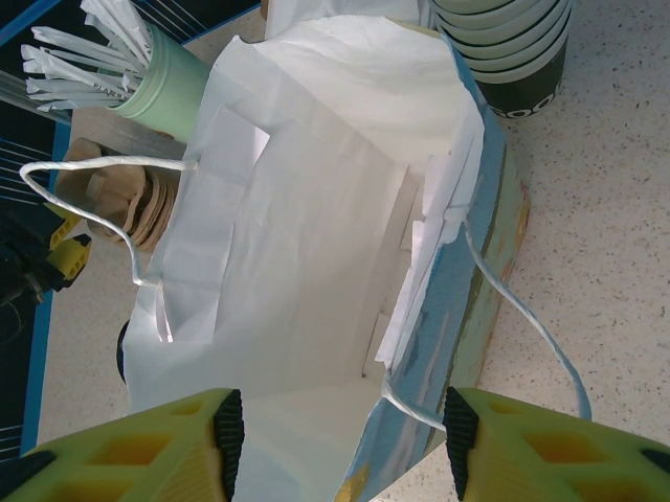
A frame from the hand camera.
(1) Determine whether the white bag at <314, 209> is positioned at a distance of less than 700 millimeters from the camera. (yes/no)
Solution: Yes
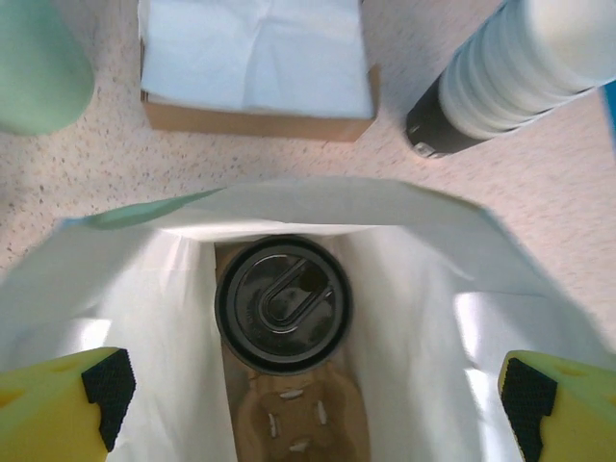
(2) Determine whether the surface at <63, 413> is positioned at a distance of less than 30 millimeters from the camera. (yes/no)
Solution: No
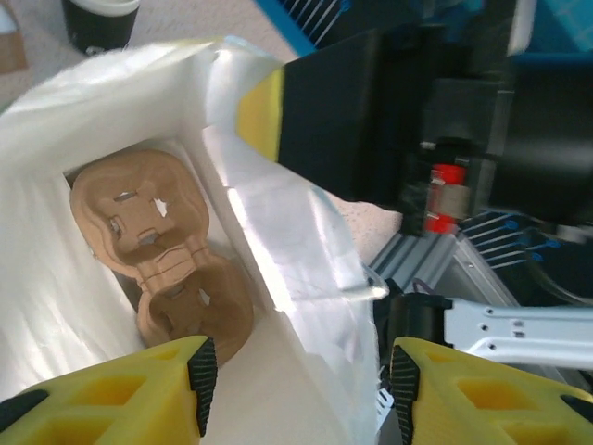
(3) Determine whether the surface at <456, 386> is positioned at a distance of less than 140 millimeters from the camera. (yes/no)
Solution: Yes
